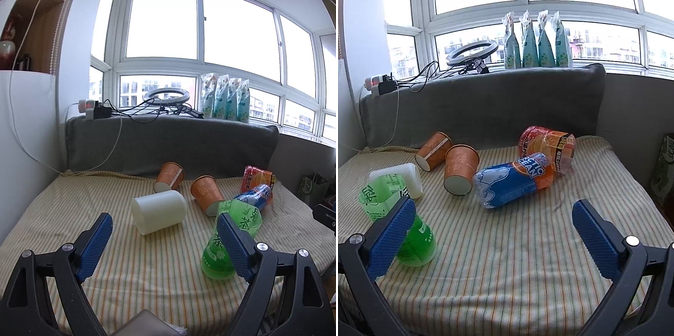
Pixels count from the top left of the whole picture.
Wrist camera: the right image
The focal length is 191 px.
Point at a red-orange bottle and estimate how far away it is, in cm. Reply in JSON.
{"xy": [547, 145], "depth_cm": 33.8}
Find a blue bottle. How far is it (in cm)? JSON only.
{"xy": [512, 179], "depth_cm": 28.7}
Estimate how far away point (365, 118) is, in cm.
60.8
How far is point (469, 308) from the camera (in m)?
0.149
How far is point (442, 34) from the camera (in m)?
1.152
